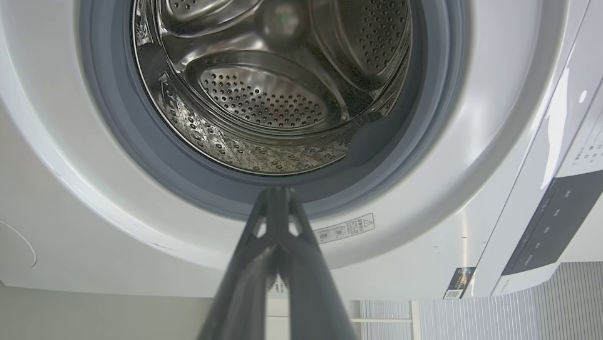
Prompt: So how far away from us is point (162,231) in this picture, in centimeters?
Response: Point (162,231) sits about 38.4 cm away.

Prompt: Given point (4,211) and point (118,42), return the one closer to the camera.
Response: Pretty sure it's point (118,42).

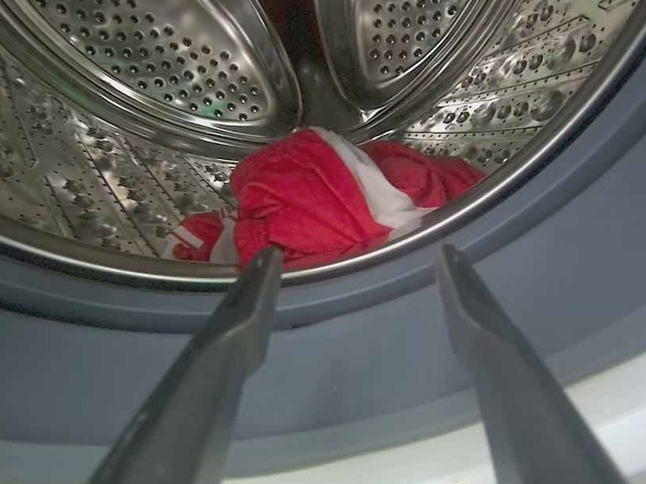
Prompt: So how far away from us is the red clothes at pixel (328,199) in this picture, in centimeters?
Response: The red clothes at pixel (328,199) sits about 25.1 cm away.

Prompt: Given point (614,195) and point (434,483), return the one closer to the camera.
Response: Pretty sure it's point (614,195).

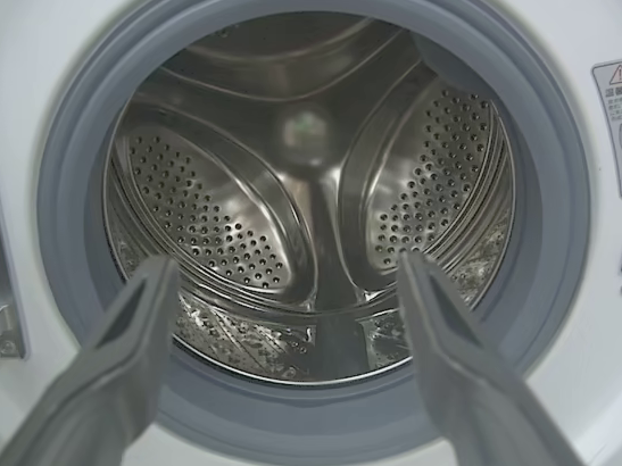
Prompt: So how far away from us is point (304,455) in this picture, in centimeters?
Response: Point (304,455) sits about 40.9 cm away.

Prompt: Given point (256,240) and point (88,7), return the one closer to the camera.
Response: Pretty sure it's point (88,7).

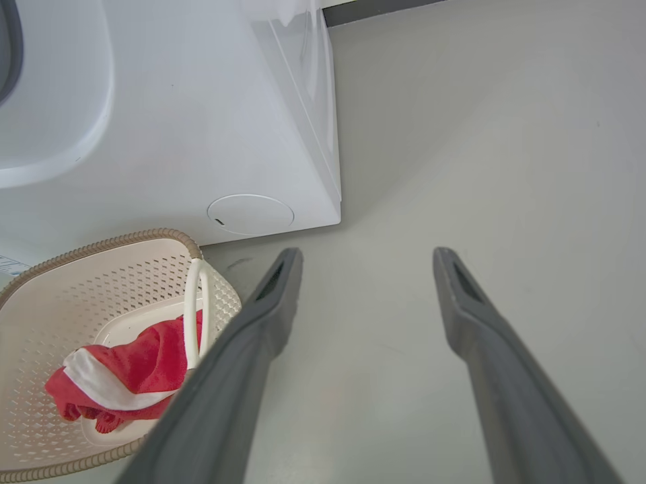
Prompt: So how far away from us is point (229,133) in this picture, in centimeters?
Response: Point (229,133) sits about 33.0 cm away.

Prompt: Given the round white service cap at pixel (249,214) and point (196,256), return the one closer to the camera.
Response: Pretty sure it's point (196,256).

